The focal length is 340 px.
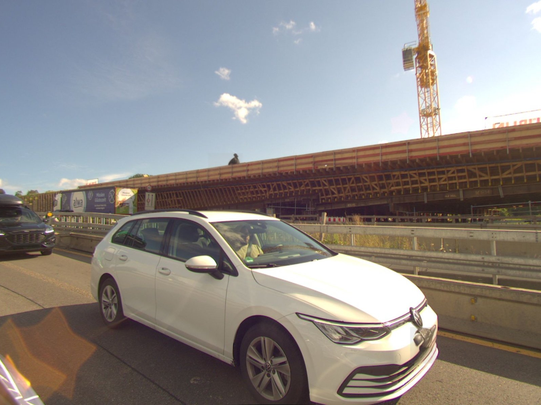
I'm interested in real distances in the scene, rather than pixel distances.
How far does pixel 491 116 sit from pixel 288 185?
682 inches

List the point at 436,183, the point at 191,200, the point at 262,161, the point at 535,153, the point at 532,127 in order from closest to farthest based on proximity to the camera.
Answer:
the point at 532,127 < the point at 535,153 < the point at 436,183 < the point at 262,161 < the point at 191,200

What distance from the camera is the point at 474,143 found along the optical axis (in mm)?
19820

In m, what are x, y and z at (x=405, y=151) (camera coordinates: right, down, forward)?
(8.93, -3.31, 22.29)

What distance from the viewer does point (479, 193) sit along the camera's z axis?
21.7 meters

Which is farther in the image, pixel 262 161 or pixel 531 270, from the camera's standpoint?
pixel 262 161

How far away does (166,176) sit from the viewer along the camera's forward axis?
3893 centimetres

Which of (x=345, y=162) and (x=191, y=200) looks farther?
(x=191, y=200)

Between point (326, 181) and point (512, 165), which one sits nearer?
point (512, 165)

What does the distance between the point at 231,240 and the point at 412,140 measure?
2052 centimetres

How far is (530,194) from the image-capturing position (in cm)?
2159

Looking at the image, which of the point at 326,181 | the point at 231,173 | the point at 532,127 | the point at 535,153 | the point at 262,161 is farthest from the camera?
the point at 231,173

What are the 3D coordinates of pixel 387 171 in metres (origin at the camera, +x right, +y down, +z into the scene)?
(8.54, -2.21, 24.45)

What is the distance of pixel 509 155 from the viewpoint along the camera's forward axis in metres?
20.4

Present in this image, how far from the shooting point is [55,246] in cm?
1441

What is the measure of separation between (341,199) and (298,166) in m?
4.81

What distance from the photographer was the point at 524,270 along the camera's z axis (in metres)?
5.26

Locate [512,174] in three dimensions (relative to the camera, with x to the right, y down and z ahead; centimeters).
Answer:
(1474, -166, 2049)

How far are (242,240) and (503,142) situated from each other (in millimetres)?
19977

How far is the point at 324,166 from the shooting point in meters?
26.1

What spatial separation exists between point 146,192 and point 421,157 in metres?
28.3

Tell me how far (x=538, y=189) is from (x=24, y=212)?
25.9 meters

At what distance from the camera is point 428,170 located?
23.2 m
